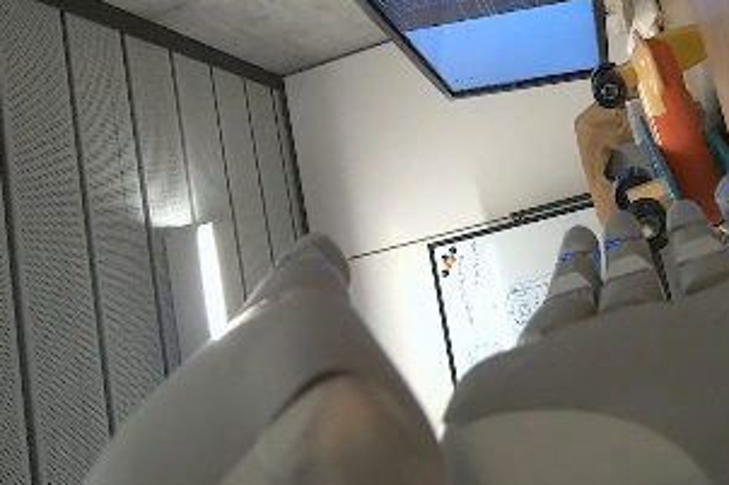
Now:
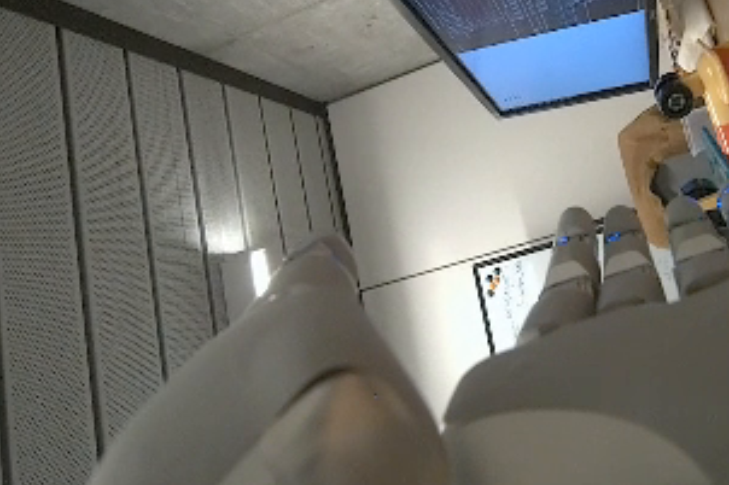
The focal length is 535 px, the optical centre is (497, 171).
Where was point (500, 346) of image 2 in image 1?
[461, 330]
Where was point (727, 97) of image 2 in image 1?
[657, 89]
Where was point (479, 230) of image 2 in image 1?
[435, 210]
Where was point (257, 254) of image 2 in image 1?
[203, 230]
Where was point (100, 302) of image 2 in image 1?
[31, 275]
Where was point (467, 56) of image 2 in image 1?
[415, 35]
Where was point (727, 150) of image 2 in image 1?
[659, 141]
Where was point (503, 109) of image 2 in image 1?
[455, 90]
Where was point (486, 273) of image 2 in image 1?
[441, 253]
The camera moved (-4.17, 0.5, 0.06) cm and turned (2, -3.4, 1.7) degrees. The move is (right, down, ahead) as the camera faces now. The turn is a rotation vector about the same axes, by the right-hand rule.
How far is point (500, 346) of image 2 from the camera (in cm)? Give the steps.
In image 1: (461, 330)
Lens distortion: small, but non-square pixels can throw off triangulation
Estimated depth ~ 206.2 cm
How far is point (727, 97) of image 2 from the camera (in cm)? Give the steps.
In image 1: (657, 89)
Lens distortion: small
Without the rotation = (657, 89) rotated by (-2, 3.4, -1.7) degrees = (689, 101)
Parallax in x = 689 - 727 = -38 px
Pixels from centre = 689 - 497 = 192 px
Depth = (focal length * move right - pixels from centre * move ahead) / parallax = (535 * (-4.17) - 192 * 0.06) / (-38) = (-2230.95 - 11.52) / (-38) = -2242.47 / (-38) = 59.0 cm
